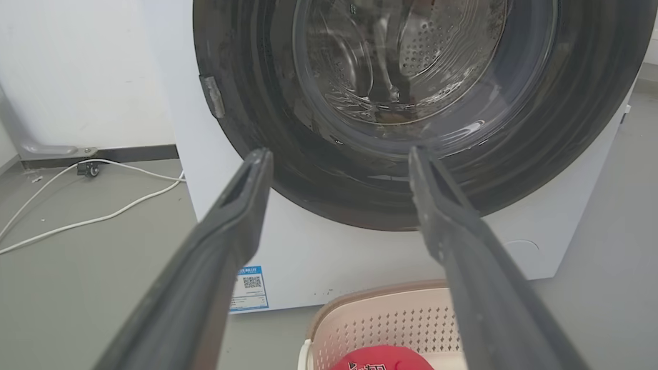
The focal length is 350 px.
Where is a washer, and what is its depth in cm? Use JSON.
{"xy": [381, 21], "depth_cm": 44.1}
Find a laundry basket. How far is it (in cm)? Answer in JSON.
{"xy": [394, 316], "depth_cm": 53.9}
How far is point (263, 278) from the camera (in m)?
0.578
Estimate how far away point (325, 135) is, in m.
0.449
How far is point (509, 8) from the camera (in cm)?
42.9
